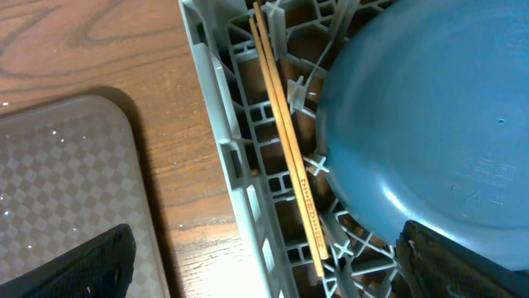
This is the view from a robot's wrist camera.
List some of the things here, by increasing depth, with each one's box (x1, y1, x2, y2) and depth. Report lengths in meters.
- blue plastic bowl: [317, 0, 529, 270], 0.156 m
- gray dish rack: [180, 0, 398, 298], 0.258 m
- gray checkered tray: [0, 96, 169, 297], 0.283 m

